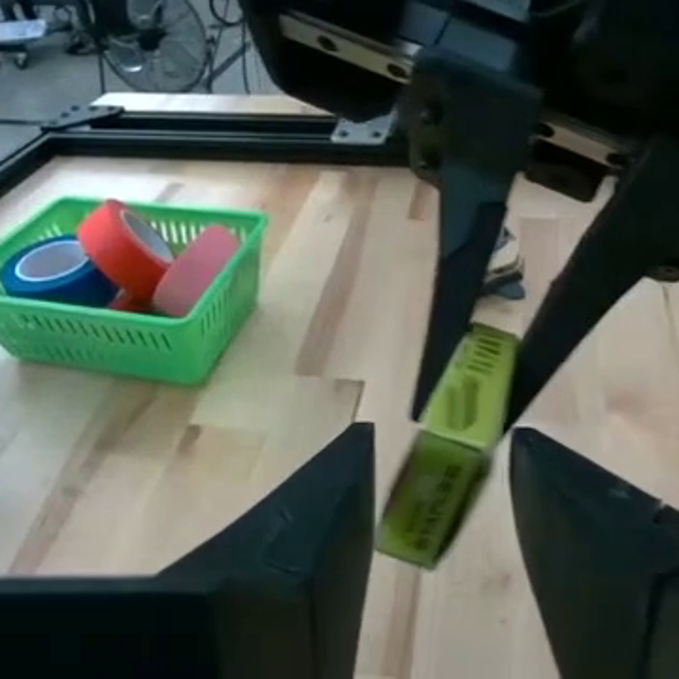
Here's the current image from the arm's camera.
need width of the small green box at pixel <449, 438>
0.013 m
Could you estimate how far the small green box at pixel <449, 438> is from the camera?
0.102 m
